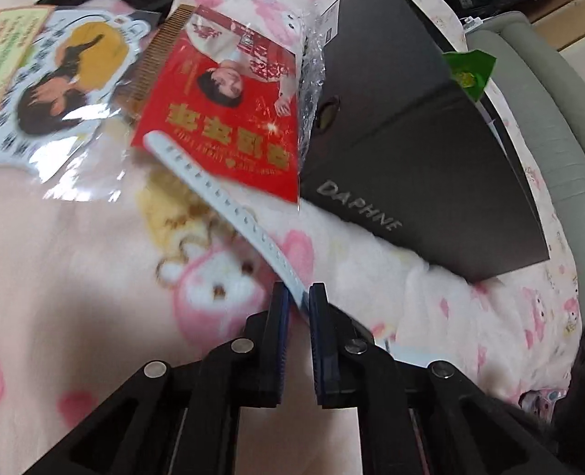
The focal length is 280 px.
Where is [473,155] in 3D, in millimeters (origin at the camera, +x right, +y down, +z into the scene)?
(90, -40, 116)

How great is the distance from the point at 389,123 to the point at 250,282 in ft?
0.301

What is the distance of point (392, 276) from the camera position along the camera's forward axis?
0.595 ft

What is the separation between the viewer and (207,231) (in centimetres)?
11.5

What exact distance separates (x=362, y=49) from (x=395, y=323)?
0.570 ft

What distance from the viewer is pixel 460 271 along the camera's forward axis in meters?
0.258

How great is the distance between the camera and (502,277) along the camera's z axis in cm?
30.5

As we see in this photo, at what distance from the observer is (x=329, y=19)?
0.209 meters

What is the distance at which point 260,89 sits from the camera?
0.511 feet

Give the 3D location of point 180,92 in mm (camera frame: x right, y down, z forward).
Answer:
(-57, -72, 120)

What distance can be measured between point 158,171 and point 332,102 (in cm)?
10.3

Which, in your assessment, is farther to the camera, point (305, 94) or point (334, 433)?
point (305, 94)

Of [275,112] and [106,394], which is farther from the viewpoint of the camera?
[275,112]

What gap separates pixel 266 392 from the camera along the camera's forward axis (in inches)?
2.70

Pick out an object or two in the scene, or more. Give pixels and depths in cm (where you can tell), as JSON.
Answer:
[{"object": "pink cartoon-print blanket", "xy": [44, 241]}, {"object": "brown comb", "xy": [156, 57], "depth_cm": 11.6}, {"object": "red printed packet", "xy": [224, 104], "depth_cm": 13.5}]

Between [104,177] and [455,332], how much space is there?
0.269 metres

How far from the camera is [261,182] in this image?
0.138 m

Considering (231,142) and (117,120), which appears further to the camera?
(231,142)
